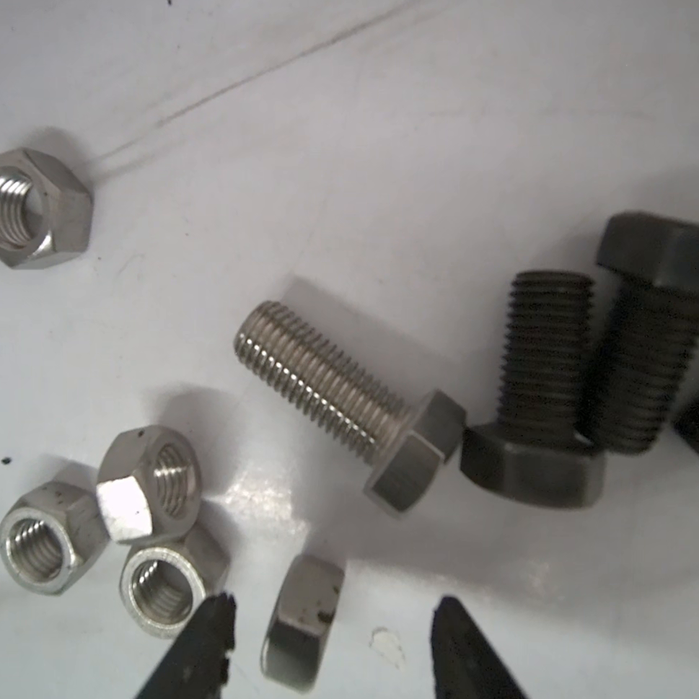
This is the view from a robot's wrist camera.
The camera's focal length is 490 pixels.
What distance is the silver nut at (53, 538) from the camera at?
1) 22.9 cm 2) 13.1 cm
2)

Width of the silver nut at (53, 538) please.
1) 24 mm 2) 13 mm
1)

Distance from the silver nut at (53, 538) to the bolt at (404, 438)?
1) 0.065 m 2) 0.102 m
2)

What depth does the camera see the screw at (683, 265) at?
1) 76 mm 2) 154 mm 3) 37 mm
1)

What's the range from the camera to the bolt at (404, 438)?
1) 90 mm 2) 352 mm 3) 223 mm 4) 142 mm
1)

